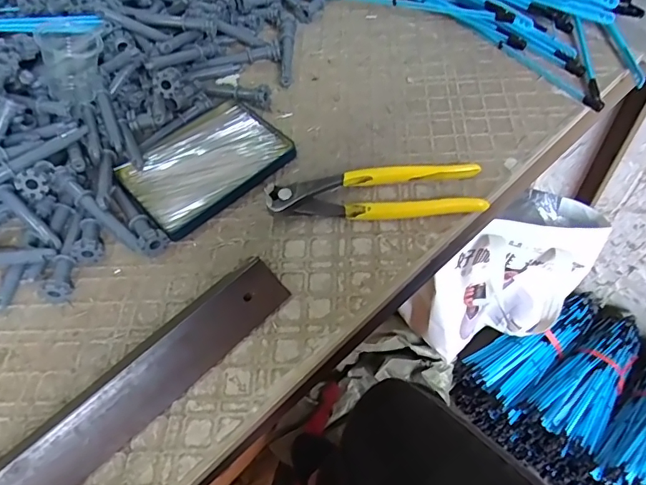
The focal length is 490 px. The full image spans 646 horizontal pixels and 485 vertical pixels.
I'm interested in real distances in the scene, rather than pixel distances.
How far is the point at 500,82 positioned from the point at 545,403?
0.600 metres

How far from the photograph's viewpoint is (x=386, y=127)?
42.4 centimetres

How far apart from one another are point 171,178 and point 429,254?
22.9 centimetres

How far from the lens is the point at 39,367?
1.103 ft

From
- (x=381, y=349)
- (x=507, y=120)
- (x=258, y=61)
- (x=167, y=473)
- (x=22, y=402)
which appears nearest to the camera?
(x=167, y=473)

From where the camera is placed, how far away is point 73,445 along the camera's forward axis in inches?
11.30

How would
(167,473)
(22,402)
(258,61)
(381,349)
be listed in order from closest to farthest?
(167,473) < (22,402) < (258,61) < (381,349)

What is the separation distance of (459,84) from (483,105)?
1.43 inches

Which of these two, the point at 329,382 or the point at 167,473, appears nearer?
the point at 167,473

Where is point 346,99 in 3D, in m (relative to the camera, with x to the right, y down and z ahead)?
(0.023, -0.134, 0.453)

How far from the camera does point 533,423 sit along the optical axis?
31.90 inches

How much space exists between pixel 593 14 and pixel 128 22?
1.458ft

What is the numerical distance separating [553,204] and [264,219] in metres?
0.517

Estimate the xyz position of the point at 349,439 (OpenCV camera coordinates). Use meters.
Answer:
(0.027, 0.201, 0.494)

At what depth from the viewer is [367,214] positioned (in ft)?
1.189

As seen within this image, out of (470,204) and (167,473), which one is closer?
(167,473)

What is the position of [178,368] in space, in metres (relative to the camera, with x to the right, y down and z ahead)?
(-0.091, 0.079, 0.313)

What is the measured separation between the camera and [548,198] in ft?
2.350

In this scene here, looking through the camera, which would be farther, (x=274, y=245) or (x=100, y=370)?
(x=274, y=245)

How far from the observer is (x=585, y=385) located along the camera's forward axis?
2.665 feet

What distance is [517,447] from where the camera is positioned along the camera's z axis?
889 millimetres

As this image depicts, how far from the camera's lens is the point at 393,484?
0.461 m

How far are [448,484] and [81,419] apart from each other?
320 mm
